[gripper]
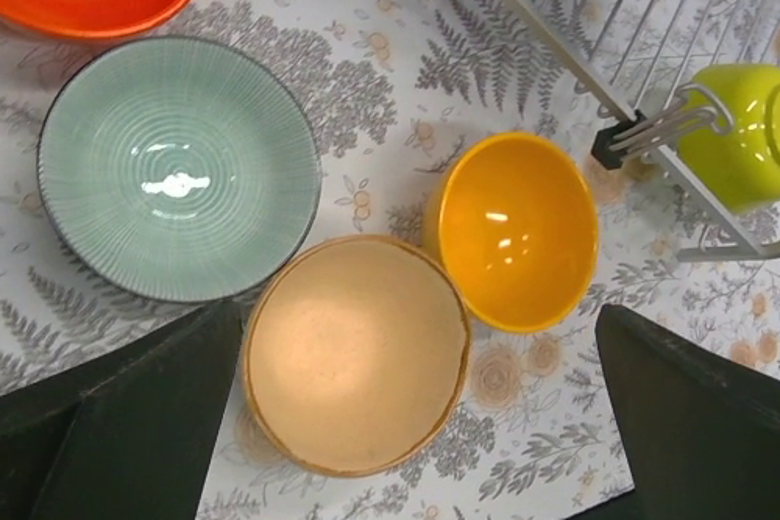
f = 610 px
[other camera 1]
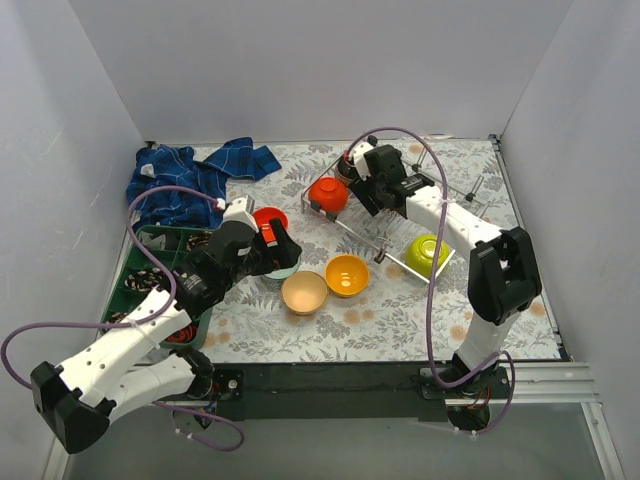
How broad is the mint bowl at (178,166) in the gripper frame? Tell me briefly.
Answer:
Approximately 11.1 centimeters.
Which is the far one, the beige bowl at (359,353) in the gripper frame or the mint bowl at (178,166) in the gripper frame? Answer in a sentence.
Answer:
The beige bowl is further away.
